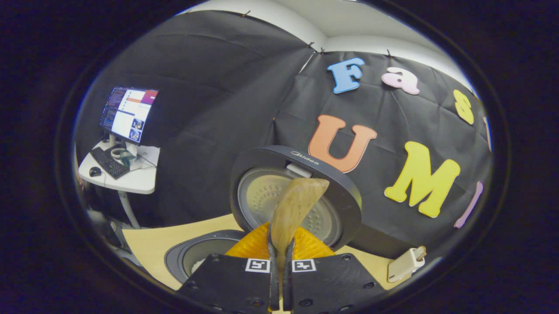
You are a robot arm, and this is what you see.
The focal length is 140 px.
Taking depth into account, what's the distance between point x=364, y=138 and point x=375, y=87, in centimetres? 39.5
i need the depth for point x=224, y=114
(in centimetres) 71.2
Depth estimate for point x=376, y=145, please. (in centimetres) 55.2
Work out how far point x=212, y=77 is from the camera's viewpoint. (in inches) 24.7
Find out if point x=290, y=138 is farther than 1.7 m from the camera No.
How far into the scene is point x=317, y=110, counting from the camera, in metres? 0.777
